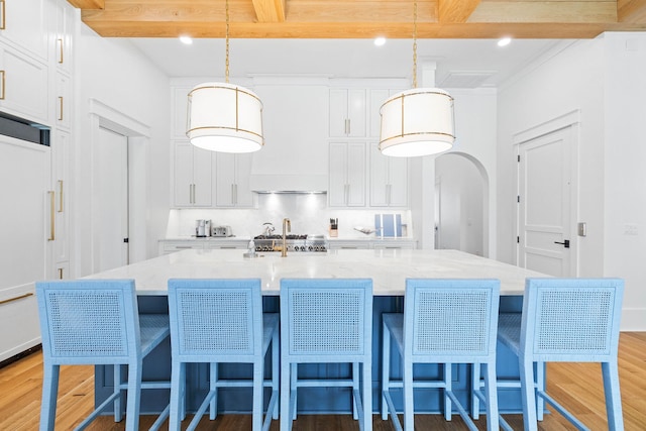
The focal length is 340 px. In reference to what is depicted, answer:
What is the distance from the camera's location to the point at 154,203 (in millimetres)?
4594

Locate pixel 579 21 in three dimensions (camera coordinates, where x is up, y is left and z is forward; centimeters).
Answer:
(178, -236, 313)

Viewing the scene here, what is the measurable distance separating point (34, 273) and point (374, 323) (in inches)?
111

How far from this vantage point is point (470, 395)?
2049mm

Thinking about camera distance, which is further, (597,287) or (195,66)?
(195,66)

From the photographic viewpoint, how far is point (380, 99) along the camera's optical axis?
16.1 feet

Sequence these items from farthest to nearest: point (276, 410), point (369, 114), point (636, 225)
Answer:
point (369, 114) → point (636, 225) → point (276, 410)

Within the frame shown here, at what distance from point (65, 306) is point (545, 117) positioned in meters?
4.83

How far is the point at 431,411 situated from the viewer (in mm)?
2059

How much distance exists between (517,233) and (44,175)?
211 inches

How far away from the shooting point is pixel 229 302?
4.93 ft

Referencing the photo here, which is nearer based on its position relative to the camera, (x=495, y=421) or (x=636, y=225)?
(x=495, y=421)

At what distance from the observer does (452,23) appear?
3.14m

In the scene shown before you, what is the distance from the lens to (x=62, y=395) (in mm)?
2229

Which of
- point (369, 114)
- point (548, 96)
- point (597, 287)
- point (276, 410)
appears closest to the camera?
point (597, 287)

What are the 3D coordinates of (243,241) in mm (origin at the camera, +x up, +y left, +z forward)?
(-356, 1076, 4625)

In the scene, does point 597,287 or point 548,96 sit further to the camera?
point 548,96

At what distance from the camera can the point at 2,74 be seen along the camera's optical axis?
8.29 feet

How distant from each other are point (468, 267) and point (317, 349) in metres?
1.17

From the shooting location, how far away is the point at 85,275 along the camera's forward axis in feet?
10.9

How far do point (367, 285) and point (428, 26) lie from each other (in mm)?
2798

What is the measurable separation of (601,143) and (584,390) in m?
2.34

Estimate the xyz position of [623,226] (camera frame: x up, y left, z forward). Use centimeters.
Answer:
(-11, -293, 333)
